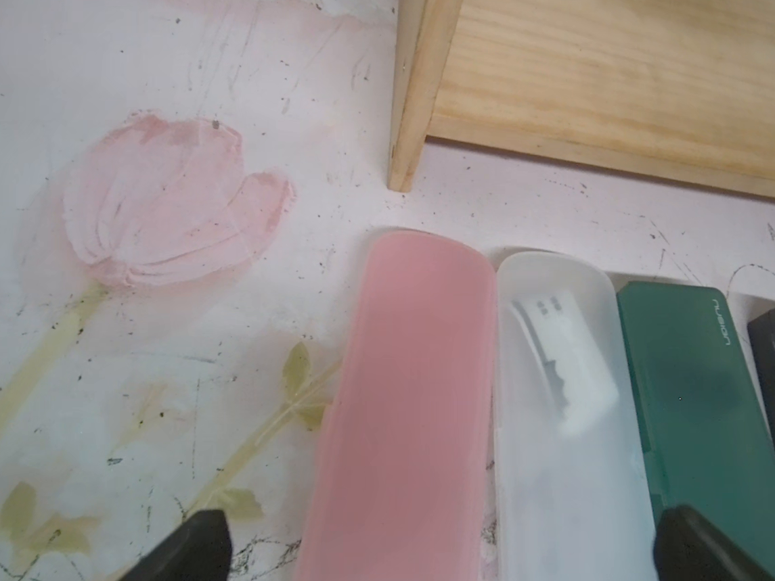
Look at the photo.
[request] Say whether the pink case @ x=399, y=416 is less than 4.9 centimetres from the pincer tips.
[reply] No.
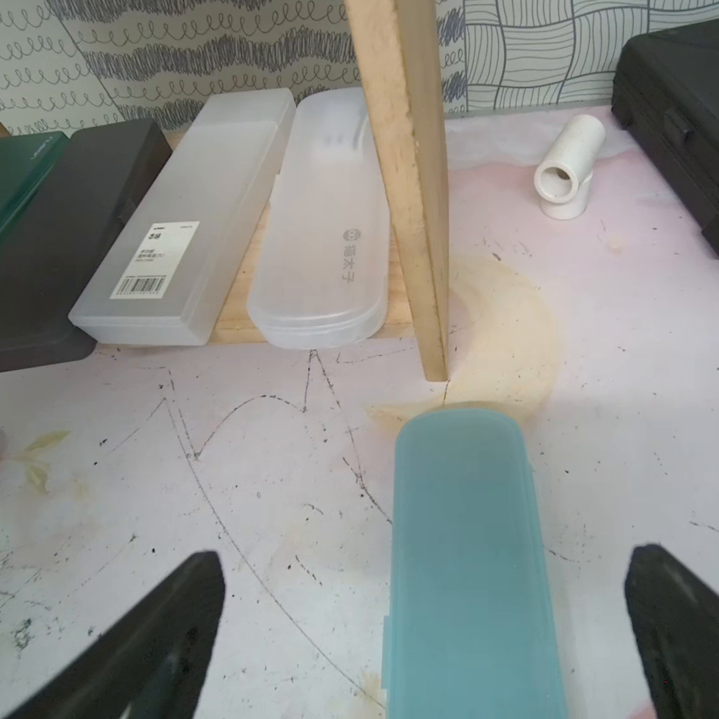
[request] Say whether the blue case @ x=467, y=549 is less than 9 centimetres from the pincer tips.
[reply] No.
